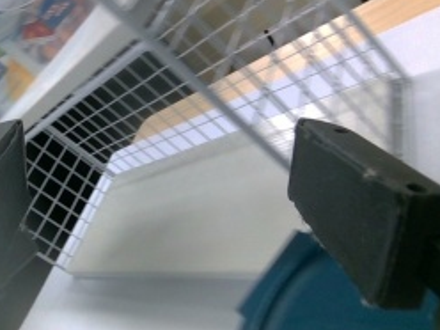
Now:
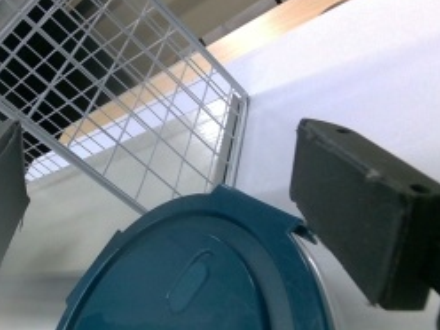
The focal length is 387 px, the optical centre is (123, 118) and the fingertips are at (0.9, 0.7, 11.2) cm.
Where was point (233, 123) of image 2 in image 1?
[394, 107]
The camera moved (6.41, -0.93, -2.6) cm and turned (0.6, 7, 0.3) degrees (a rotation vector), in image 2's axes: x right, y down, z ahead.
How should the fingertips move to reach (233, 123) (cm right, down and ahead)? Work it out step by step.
In image 1: (394, 107)
Lens distortion: small
Without the rotation = (394, 107) rotated by (-0.6, -7, -0.3) degrees = (329, 111)
Parallax in x = 329 - 233 = 96 px
Pixels from centre = 329 - 123 = 206 px
Depth = (focal length * move right - pixels from centre * move ahead) / parallax = (387 * 6.41 - 206 * (-2.6)) / 96 = (2480.67 - (-535.6)) / 96 = 3016.27 / 96 = 31.4 cm
Right of the camera = (x - centre x) * depth / focal length = (233 - 123) * 31.4 / 387 = 8.9 cm
Down from the camera = (y - centre y) * depth / focal length = (123 - 118) * 31.4 / 387 = 0.4 cm
From the fingertips = (right, down, depth) - fingertips = (8.9, 0.4, 31.4) - (0.9, 0.7, 11.2) = (8.0, -0.3, 20.2) cm
If I closed now, would that point be between the fingertips? no
